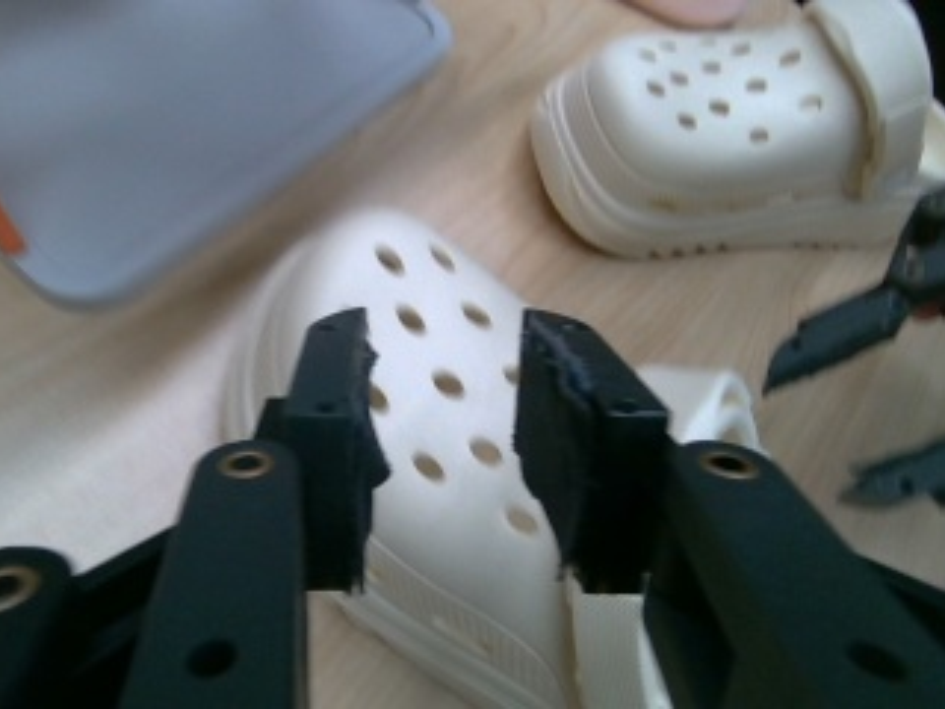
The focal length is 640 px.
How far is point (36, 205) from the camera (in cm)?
23.1
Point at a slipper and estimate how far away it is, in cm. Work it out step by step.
Pixel: (769, 137)
Endpoints: (543, 180), (937, 104)
Span in the image = √((937 - 543)² + (180 - 104)²) = 401 px
Real span ≈ 16.9 cm
Depth = focal length · real span / span in the image = 640 · 16.9 / 401 = 27.0 cm
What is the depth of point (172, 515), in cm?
20.9
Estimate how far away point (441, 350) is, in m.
0.187
